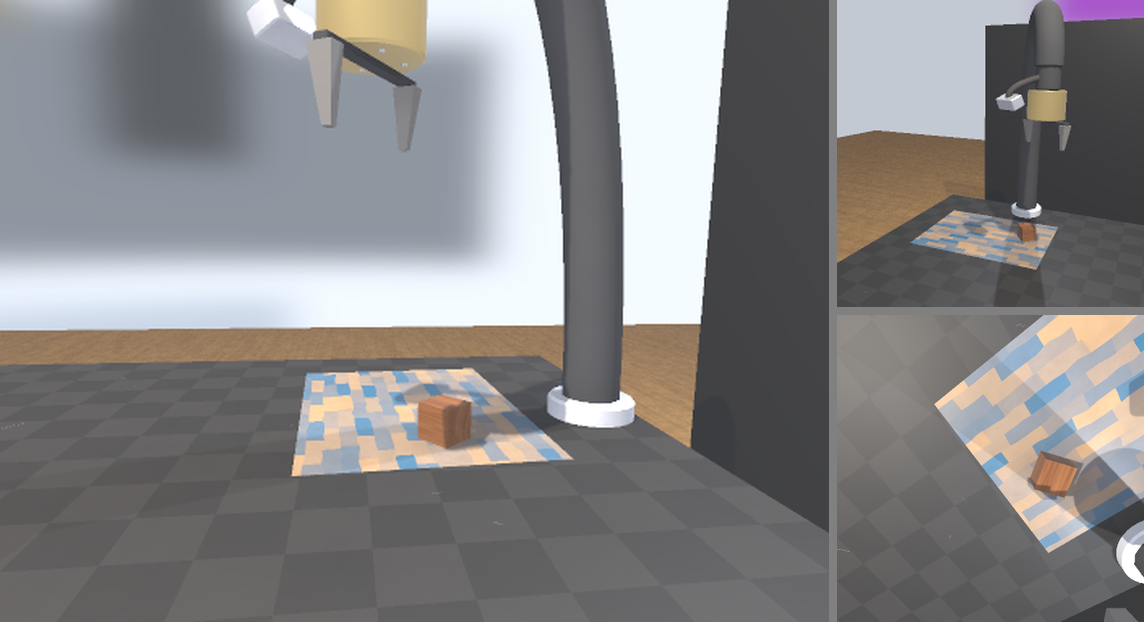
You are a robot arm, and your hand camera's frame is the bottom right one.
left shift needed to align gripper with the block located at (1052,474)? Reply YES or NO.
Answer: NO
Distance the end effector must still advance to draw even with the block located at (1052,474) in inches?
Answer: 8.9
